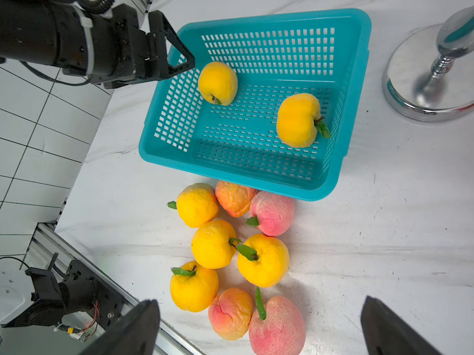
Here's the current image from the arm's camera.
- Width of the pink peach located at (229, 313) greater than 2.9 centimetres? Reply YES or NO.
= YES
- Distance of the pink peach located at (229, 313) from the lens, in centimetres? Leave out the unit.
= 31.5
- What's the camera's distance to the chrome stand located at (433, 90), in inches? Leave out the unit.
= 12.8
